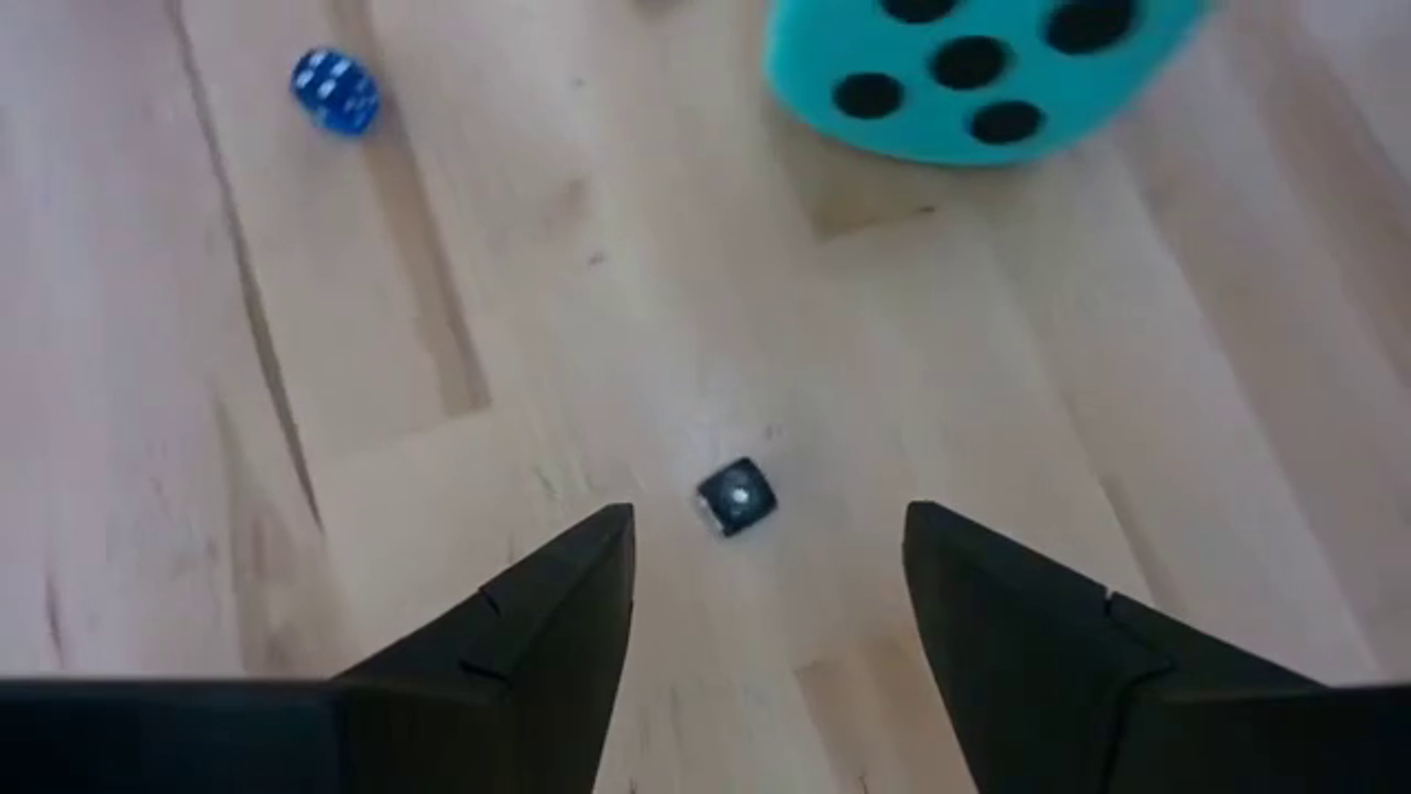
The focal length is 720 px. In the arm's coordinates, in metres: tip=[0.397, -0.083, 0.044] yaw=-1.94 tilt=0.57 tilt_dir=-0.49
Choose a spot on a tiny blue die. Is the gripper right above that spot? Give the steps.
Tiny blue die: pixel (334, 91)
Going straight down, the gripper lands at: (739, 540)
Error right in the image ~ -0.098 m
Error up in the image ~ 0.106 m
Image right, in the arm's axes = (cos(yaw), sin(yaw)) = (cos(-1.94), sin(-1.94)) = (-0.361, -0.933)
Image up, in the arm's axes = (-sin(yaw), cos(yaw)) = (0.933, -0.361)
Move = error right * image right + error up * image up = -0.098 * (-0.361, -0.933) + 0.106 * (0.933, -0.361) = (0.134, 0.053) m
New position = tip + move = (0.397, -0.083) + (0.134, 0.053) = (0.531, -0.030) m
Length of the move = sqrt(0.134**2 + 0.053**2) = 0.144 m
Lined up (within 0.02 m)? 0.144 >= 0.02, so no
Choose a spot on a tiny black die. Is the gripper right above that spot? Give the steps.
Tiny black die: pixel (739, 497)
Going straight down, the gripper lands at: (739, 540)
Error right in the image ~ 0.000 m
Error up in the image ~ 0.009 m
Image right, in the arm's axes = (cos(yaw), sin(yaw)) = (cos(-1.94), sin(-1.94)) = (-0.361, -0.933)
Image up, in the arm's axes = (-sin(yaw), cos(yaw)) = (0.933, -0.361)
Move = error right * image right + error up * image up = 0.000 * (-0.361, -0.933) + 0.009 * (0.933, -0.361) = (0.008, -0.003) m
New position = tip + move = (0.397, -0.083) + (0.008, -0.003) = (0.405, -0.086) m
Length of the move = sqrt(0.008**2 + (-0.003)**2) = 0.009 m
Lined up (within 0.02 m)? 0.009 < 0.02, so yes
